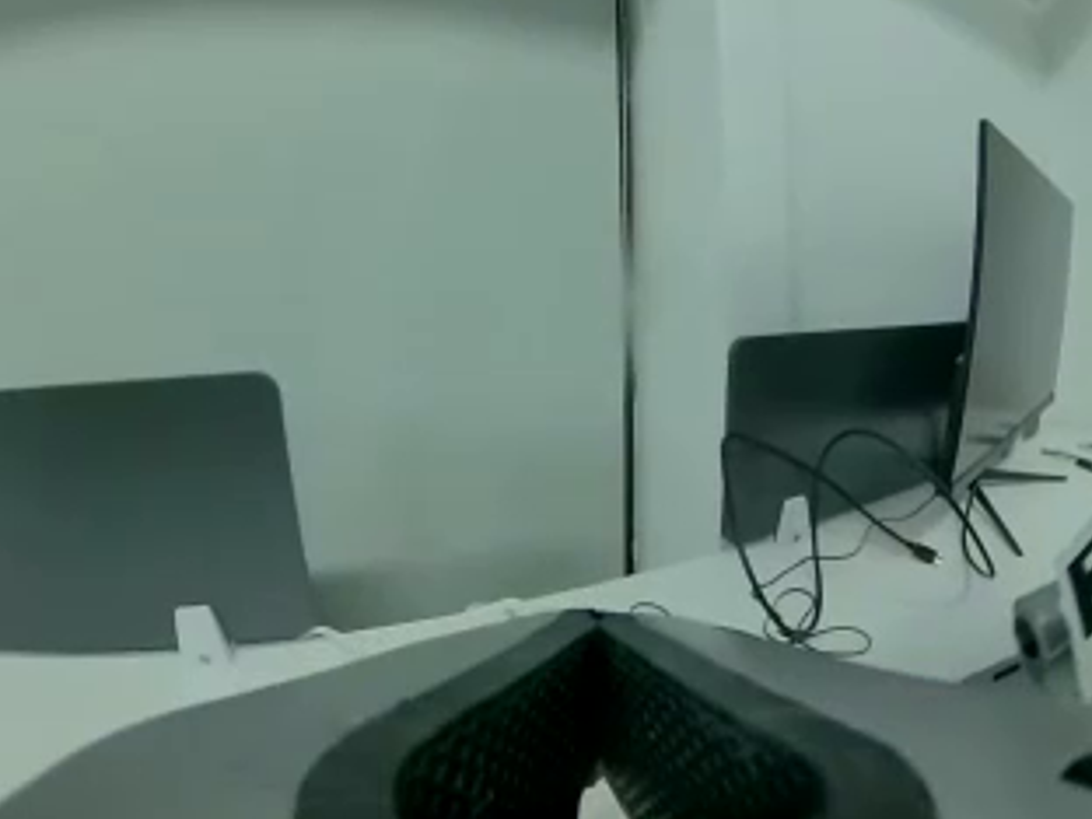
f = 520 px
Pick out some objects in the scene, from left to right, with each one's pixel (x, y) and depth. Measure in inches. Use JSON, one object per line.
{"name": "black cable", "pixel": [792, 603], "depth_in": 18.6}
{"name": "black computer monitor", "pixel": [1020, 281], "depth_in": 20.3}

